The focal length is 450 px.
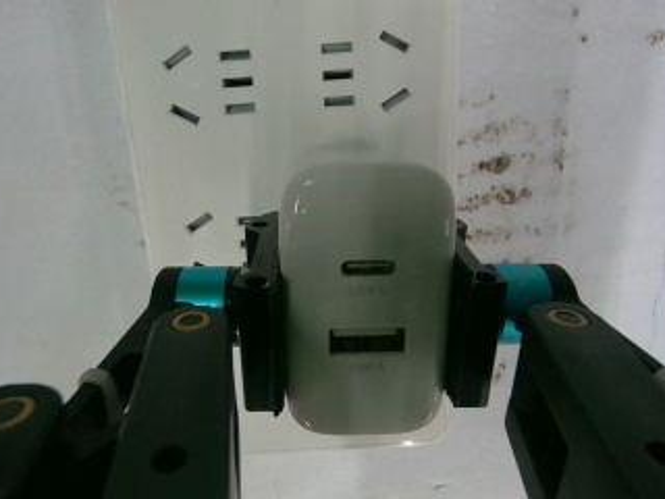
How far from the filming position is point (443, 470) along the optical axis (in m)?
0.183

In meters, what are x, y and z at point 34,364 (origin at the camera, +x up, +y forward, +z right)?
(-0.043, 0.161, -0.111)

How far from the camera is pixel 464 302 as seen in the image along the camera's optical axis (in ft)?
0.288

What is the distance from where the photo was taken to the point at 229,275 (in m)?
0.092

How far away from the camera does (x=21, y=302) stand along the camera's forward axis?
154 mm

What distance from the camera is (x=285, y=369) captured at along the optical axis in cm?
9.3

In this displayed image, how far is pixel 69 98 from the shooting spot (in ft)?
0.448

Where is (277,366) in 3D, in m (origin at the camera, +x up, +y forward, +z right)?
(-0.023, 0.088, -0.011)

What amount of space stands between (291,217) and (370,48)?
0.171 feet

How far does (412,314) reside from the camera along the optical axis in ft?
0.298

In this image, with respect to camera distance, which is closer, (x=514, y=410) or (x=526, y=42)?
(x=514, y=410)

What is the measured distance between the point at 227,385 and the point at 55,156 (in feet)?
0.397

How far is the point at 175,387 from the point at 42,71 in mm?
126

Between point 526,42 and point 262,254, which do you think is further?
point 526,42

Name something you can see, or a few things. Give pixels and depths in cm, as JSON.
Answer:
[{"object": "white USB charger", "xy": [366, 302], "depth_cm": 9.0}]

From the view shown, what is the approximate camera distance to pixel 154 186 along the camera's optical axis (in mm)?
118

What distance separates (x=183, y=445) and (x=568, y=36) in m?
0.153
